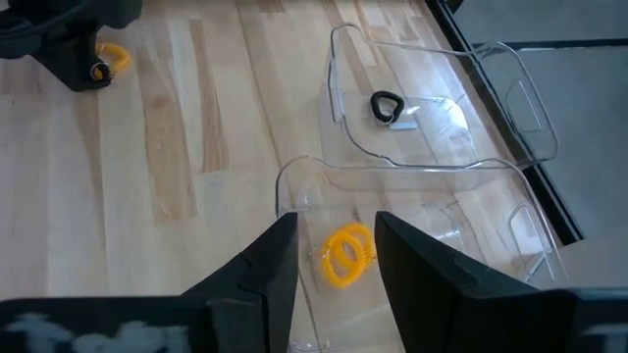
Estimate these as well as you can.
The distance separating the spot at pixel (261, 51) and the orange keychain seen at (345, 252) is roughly 0.297m.
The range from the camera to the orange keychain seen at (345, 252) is 0.343m.
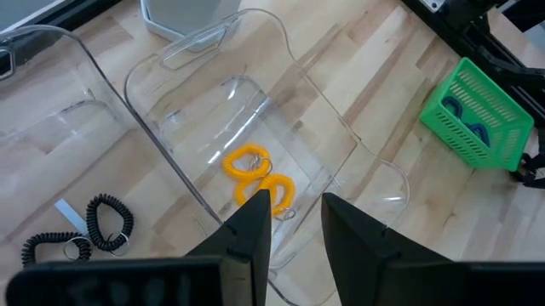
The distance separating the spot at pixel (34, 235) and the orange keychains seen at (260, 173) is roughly 0.232m.
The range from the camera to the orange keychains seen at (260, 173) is 0.340m.
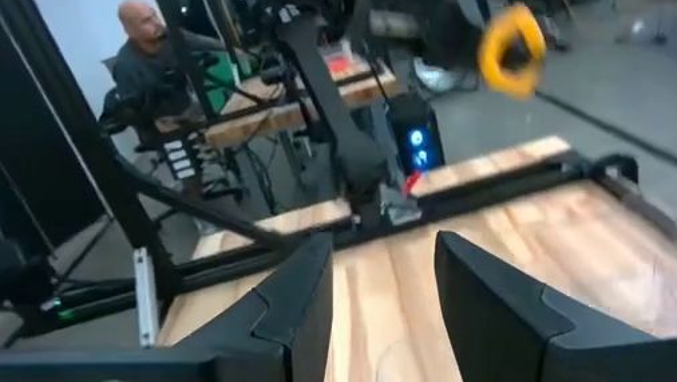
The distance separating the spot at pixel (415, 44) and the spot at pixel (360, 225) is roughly 0.441m.
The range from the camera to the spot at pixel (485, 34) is 0.308m.
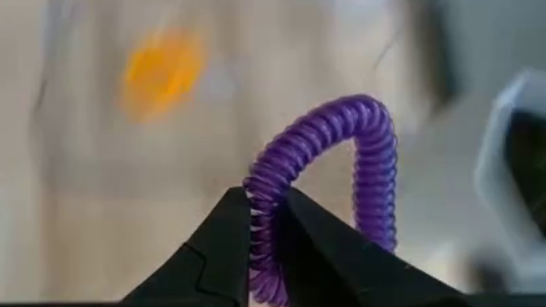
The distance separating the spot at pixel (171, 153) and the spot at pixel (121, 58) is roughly 0.085m.
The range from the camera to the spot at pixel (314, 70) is 0.413m.
